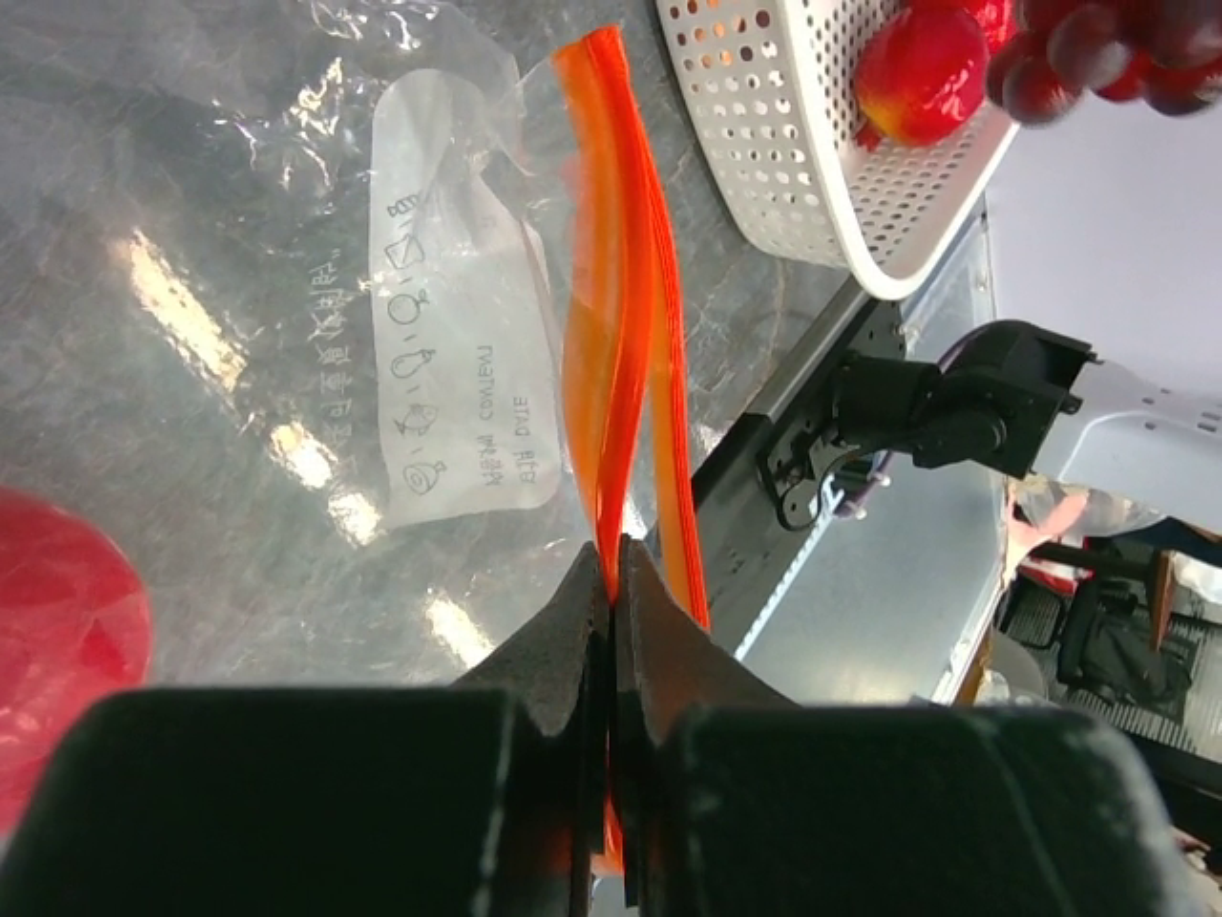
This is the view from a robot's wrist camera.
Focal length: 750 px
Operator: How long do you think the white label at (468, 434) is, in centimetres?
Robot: 17.1cm
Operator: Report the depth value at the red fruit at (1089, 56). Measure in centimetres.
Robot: 18.9cm
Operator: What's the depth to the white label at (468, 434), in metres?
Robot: 0.309m
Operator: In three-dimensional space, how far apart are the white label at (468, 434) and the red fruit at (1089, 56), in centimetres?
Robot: 23.7cm
